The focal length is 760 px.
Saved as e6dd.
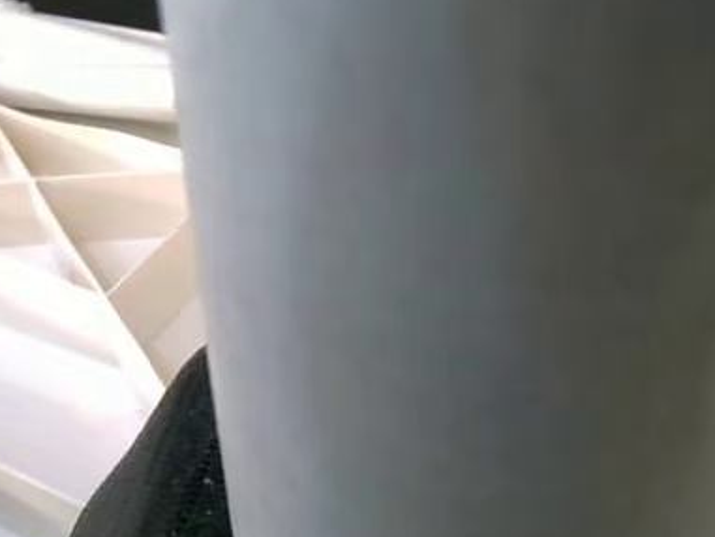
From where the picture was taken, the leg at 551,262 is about 5.1 cm away.
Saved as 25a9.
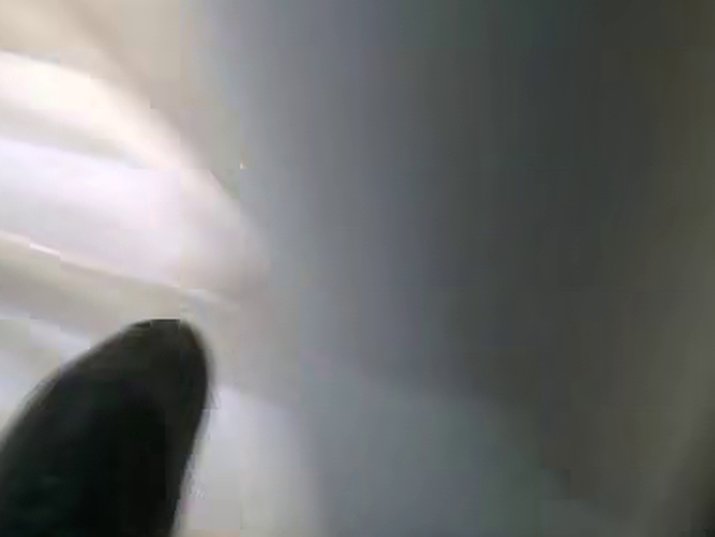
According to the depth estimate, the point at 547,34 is 6.5 cm from the camera.
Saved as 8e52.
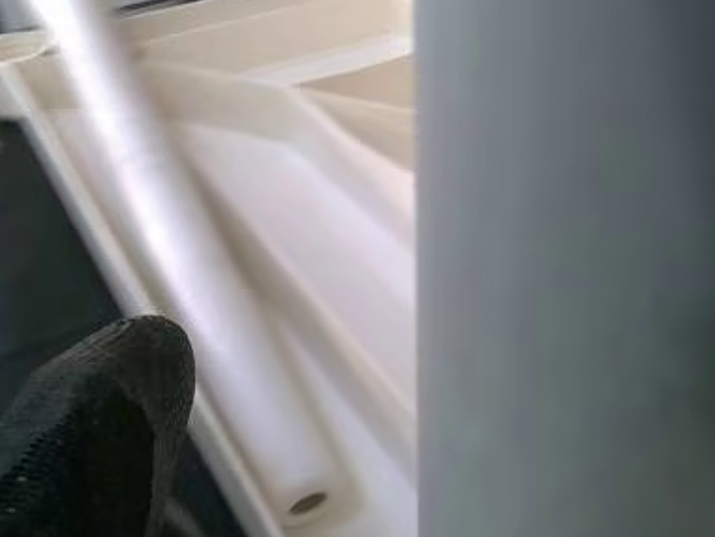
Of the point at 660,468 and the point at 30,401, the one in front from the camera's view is the point at 660,468.
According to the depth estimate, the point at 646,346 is 5.3 cm from the camera.
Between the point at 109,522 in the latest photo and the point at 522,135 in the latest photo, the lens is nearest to the point at 522,135 in the latest photo.
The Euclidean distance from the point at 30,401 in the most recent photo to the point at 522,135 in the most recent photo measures 5.7 cm.
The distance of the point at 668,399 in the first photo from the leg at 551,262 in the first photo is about 1.5 cm.
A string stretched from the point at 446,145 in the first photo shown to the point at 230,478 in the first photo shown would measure 3.4 cm.
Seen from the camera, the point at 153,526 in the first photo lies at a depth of 6.2 cm.
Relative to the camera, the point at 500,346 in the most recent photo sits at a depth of 5.8 cm.
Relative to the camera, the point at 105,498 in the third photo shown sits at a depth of 7.0 cm.
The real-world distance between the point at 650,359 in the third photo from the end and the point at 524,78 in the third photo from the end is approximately 2.2 cm.
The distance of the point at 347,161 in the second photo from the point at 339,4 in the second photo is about 1.4 cm.
